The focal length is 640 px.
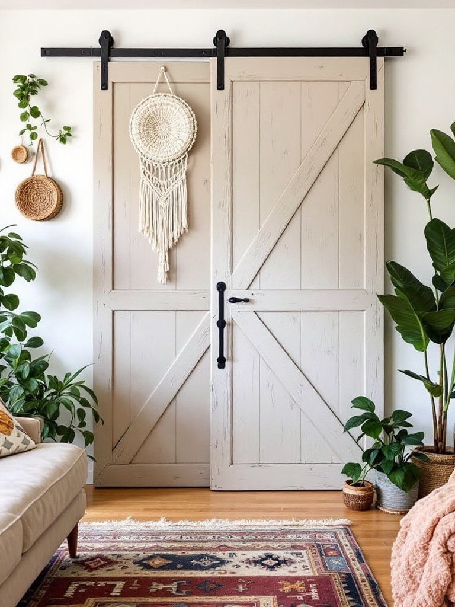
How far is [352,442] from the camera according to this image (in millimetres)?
3768

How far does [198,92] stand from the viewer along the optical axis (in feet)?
12.5

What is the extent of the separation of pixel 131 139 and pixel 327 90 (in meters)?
1.18

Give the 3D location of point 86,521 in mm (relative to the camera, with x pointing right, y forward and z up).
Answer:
(-694, 3172, -1077)

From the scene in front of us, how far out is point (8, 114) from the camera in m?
3.82

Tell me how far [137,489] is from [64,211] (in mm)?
1700

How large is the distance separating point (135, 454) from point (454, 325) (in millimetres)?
1957

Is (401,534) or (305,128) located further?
(305,128)

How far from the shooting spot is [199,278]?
3.82m

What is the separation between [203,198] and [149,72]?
0.80 metres

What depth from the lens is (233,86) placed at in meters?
3.74

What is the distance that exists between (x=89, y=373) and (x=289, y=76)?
2.11 m

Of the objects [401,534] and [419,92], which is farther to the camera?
[419,92]

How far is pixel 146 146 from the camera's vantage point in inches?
147

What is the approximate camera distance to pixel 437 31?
3.80 metres

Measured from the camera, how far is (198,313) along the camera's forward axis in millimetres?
3822

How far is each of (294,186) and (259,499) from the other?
1792 millimetres

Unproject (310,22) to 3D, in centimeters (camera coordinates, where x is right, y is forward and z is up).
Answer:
(49, 378, 165)

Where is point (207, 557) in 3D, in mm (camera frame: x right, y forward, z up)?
(-86, 2703, -1068)

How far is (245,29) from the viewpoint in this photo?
3.78 meters
